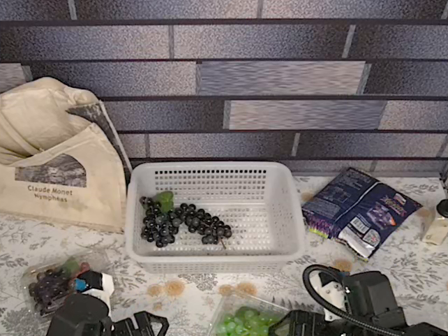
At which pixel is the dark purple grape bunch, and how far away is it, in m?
(51, 286), 0.960 m
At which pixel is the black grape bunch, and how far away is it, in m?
(161, 217), 1.047 m
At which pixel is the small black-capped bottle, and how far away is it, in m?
(446, 212), 1.043 m
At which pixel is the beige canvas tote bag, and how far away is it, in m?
(66, 166), 1.083 m
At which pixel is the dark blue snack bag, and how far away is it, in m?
(366, 214), 1.107 m
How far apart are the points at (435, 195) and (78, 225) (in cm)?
84.2
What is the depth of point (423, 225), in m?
1.125
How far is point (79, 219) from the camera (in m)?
1.142
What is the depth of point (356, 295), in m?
0.729
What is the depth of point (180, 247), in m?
1.099
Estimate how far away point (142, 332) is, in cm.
71.2
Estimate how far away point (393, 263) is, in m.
1.079
